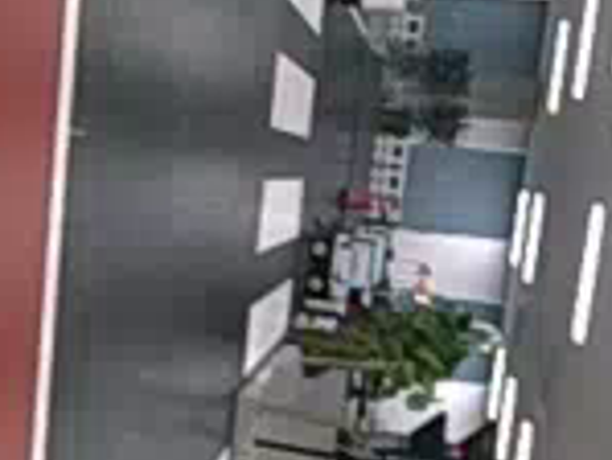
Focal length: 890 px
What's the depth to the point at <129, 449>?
Estimated at 400.8 centimetres.
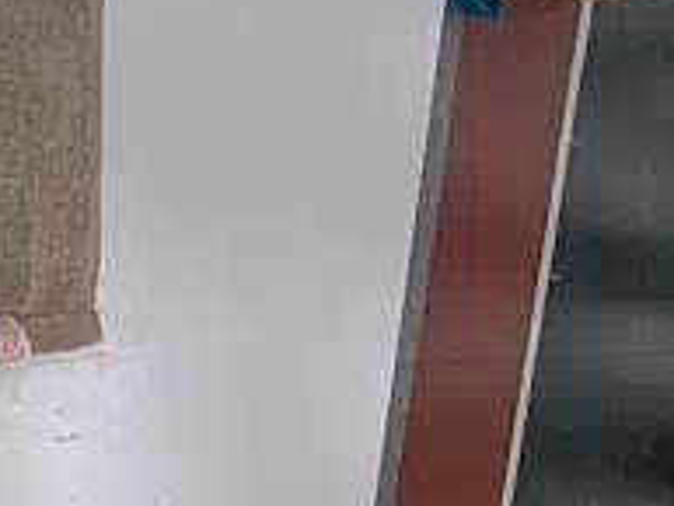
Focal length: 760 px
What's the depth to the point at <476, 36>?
Estimated at 233.9 centimetres.
